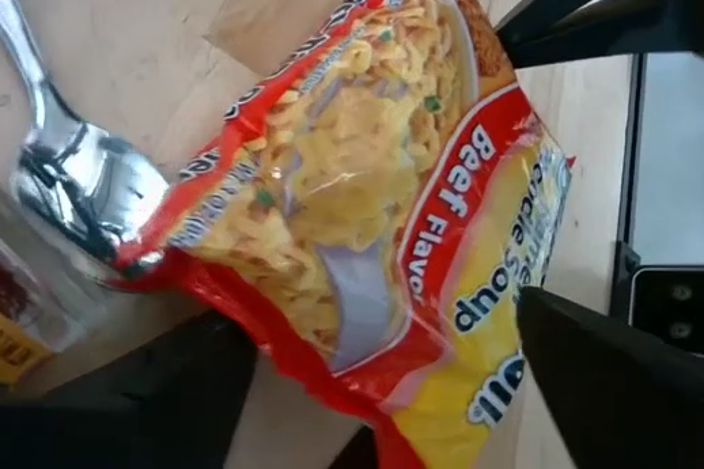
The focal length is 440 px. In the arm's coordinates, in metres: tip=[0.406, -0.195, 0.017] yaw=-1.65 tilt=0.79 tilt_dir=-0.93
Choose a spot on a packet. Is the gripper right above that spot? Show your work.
Packet: at (375, 212)
Spot straight below the gripper: (392, 305)
Gap right in the image ≈ -0.016 m
Gap up in the image ≈ 0.020 m
Image right, in the arm's axes = (cos(yaw), sin(yaw)) = (cos(-1.65), sin(-1.65)) = (-0.079, -0.997)
Image up, in the arm's axes = (-sin(yaw), cos(yaw)) = (0.997, -0.079)
Move = gap right * image right + gap up * image up = -0.016 * (-0.079, -0.997) + 0.020 * (0.997, -0.079) = (0.021, 0.014) m
New position = tip + move = (0.406, -0.195) + (0.021, 0.014) = (0.427, -0.181) m
Length of the move = sqrt(0.021^2 + 0.014^2) = 0.025 m
Lined up (within 0.02 m)? 0.025 >= 0.02, so no
